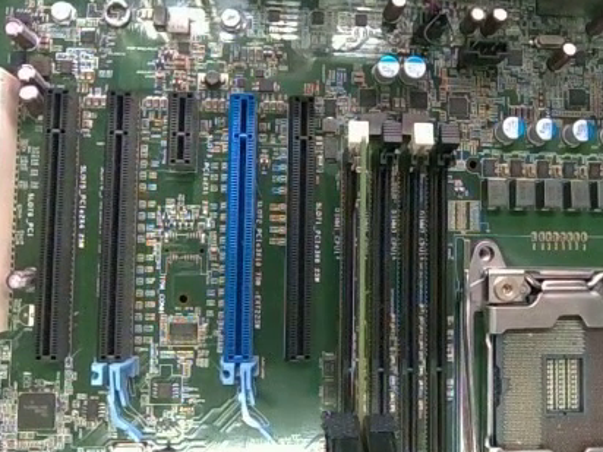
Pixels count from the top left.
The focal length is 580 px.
<question>i need the depth for the point at (414, 49)
[a] 10.2cm
[b] 21.0cm</question>
<answer>b</answer>
<question>Please report the distance between the lens and the point at (564, 29).
[a] 21.2cm
[b] 93.0cm
[c] 44.4cm</question>
<answer>a</answer>
<question>Does the CPU socket seen at (568, 364) lie beyond 10cm of the camera?
[a] No
[b] Yes</question>
<answer>b</answer>
<question>Calculate the distance from the point at (132, 56) to the CPU socket seen at (568, 364).
[a] 10.2cm
[b] 19.1cm</question>
<answer>b</answer>
<question>what is distance between the point at (564, 29) and the point at (313, 164)
[a] 11.0cm
[b] 49.6cm
[c] 23.3cm
[d] 5.2cm</question>
<answer>a</answer>
<question>What's the straight distance from the point at (491, 407) over to the point at (218, 350)?
[a] 9.7cm
[b] 5.9cm</question>
<answer>a</answer>
<question>Depth reading at the point at (218, 350)?
[a] 32.5cm
[b] 20.1cm</question>
<answer>b</answer>
<question>camera to the point at (132, 56) distance pls
[a] 94.2cm
[b] 20.6cm
[c] 44.0cm</question>
<answer>b</answer>
